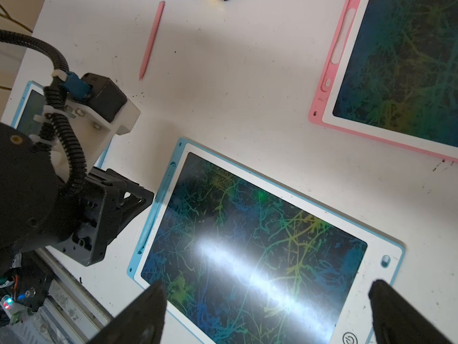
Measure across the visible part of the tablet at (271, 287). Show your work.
Real size: about 28.0 cm
Edge pixels: (145, 225), (369, 336)
Size in pixels = sqrt((369 - 145)^2 + (336 - 225)^2) = 250 px
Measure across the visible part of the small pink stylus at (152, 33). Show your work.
Real size: about 12.0 cm
Edge pixels: (139, 80), (162, 0)
Size in pixels = sqrt((162 - 139)^2 + (80 - 0)^2) = 83 px
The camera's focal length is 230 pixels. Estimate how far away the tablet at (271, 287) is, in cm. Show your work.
Depth = focal length * real size / size in pixels = 230 * 28.0 / 250 = 25.8 cm
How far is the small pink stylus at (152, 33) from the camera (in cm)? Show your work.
Depth = focal length * real size / size in pixels = 230 * 12.0 / 83 = 33.3 cm
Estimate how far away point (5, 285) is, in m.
0.367
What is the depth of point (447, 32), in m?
0.209
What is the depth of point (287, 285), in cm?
23.2
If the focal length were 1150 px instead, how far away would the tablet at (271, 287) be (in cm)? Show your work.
Depth = focal length * real size / size in pixels = 1150 * 28.0 / 250 = 128.8 cm
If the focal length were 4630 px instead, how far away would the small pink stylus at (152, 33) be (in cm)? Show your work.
Depth = focal length * real size / size in pixels = 4630 * 12.0 / 83 = 669.4 cm
